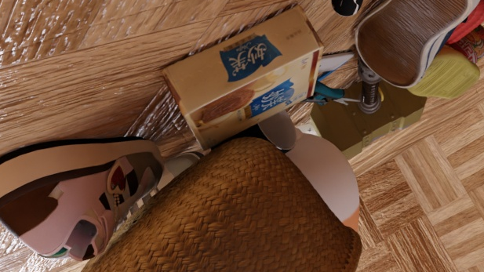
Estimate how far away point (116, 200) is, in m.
0.98
